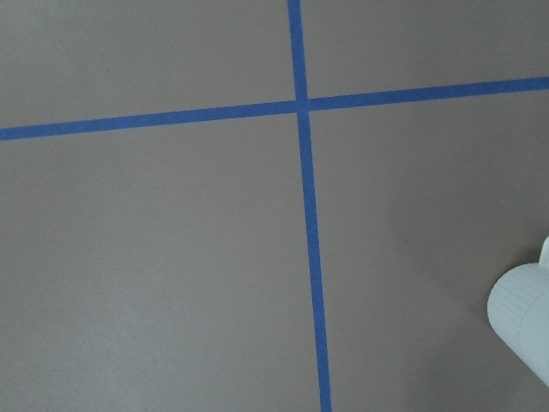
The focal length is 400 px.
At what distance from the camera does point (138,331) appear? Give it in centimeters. Around 35.8 centimeters
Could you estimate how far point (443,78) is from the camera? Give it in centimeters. Around 31.7 centimeters
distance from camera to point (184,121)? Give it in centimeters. Around 32.9 centimeters
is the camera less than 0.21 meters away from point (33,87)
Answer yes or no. No
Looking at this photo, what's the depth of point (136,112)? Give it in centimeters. Around 33.0 centimeters
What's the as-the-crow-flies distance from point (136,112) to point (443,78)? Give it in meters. Around 0.249 meters
